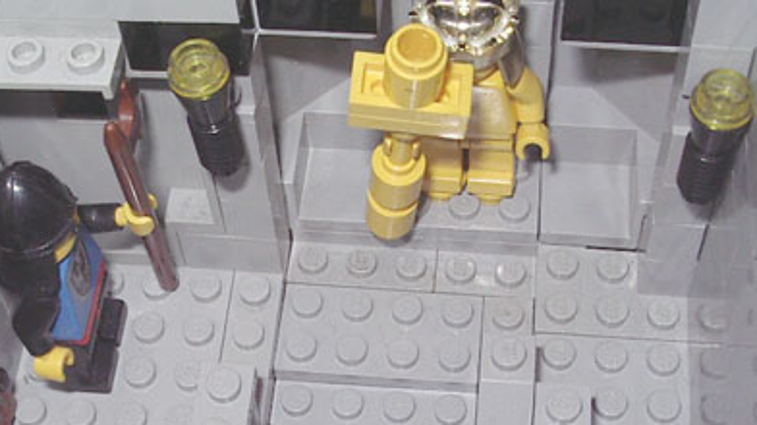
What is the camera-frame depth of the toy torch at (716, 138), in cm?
16.9
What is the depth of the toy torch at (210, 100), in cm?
17.7
